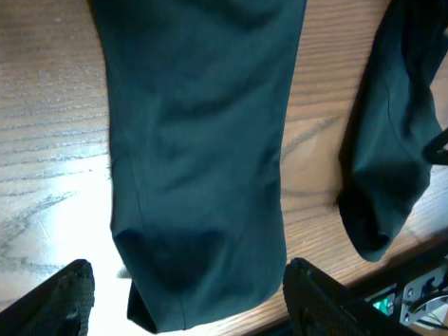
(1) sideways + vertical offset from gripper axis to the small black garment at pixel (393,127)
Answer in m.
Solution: 0.191 meters to the right, then 0.022 meters down
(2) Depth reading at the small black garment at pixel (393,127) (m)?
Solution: 0.286 meters
